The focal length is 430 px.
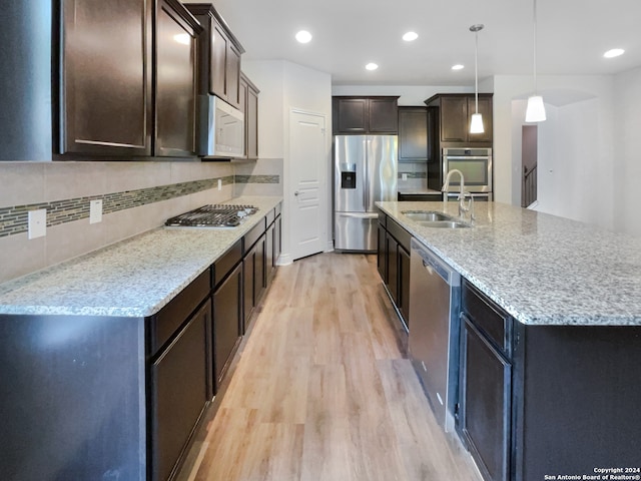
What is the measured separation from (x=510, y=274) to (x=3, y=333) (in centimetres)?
166

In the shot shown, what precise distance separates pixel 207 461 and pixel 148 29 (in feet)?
6.26

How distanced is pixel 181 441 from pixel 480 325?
1.19 m

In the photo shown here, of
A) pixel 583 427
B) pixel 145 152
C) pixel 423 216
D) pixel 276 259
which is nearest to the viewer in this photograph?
pixel 583 427

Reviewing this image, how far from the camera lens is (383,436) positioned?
6.77 ft

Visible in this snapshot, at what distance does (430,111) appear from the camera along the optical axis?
689 cm

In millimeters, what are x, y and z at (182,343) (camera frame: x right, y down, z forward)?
(-515, 384, 1618)

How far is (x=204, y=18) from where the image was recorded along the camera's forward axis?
110 inches

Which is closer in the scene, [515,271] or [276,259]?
[515,271]

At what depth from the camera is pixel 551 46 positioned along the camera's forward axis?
5.07 metres

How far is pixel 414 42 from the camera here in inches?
192

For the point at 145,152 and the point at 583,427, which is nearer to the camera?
the point at 583,427

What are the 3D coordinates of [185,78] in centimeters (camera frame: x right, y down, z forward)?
(-77, -92, 246)

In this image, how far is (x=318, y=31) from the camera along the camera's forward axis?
4539 mm

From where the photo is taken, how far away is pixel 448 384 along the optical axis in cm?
190

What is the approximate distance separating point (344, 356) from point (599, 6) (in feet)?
12.7

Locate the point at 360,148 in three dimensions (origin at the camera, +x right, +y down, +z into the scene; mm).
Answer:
(586, -1358, 6410)

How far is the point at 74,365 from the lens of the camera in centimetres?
128

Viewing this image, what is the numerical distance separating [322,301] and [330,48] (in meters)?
3.01

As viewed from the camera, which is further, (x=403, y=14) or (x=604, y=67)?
(x=604, y=67)

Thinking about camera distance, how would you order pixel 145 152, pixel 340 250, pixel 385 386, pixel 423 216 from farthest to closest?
pixel 340 250, pixel 423 216, pixel 385 386, pixel 145 152

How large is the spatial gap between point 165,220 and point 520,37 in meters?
4.21

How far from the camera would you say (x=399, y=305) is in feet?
11.0
